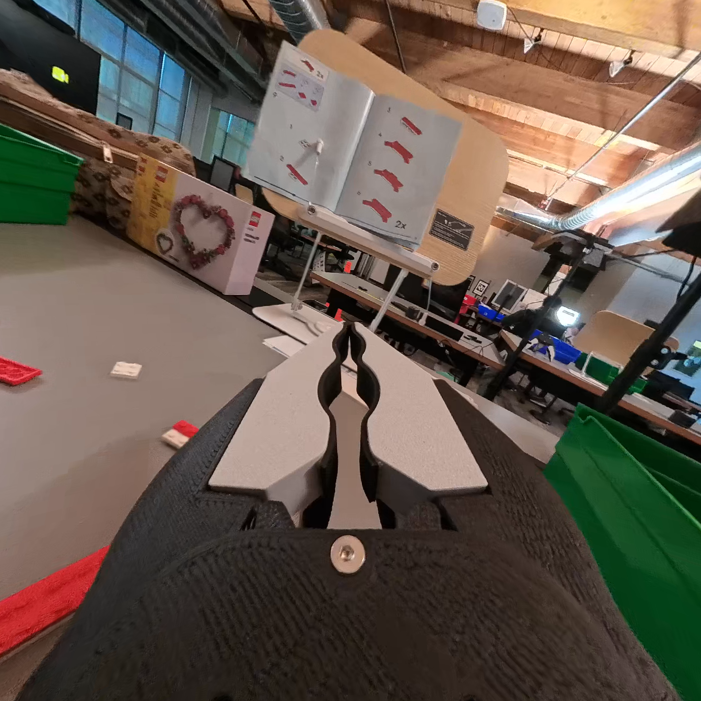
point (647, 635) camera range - 15 cm.
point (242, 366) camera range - 30 cm.
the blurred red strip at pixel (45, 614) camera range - 10 cm.
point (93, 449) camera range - 17 cm.
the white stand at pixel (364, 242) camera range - 41 cm.
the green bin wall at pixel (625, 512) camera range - 19 cm.
